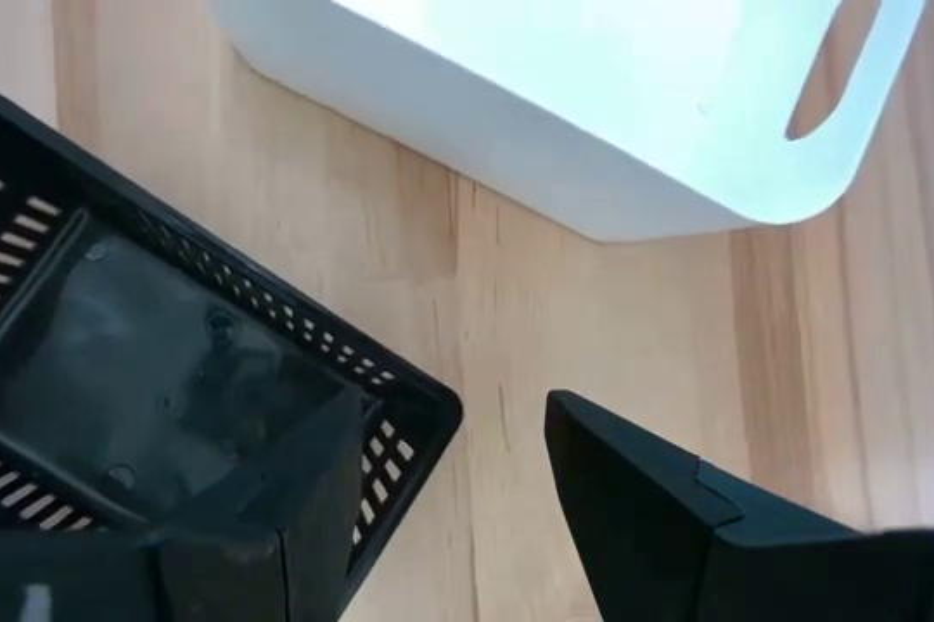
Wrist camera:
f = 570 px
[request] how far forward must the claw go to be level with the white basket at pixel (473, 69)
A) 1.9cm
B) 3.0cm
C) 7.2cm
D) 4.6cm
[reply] D)
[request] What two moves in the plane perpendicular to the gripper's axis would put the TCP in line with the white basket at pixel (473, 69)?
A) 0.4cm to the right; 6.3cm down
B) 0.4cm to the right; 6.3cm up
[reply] B)
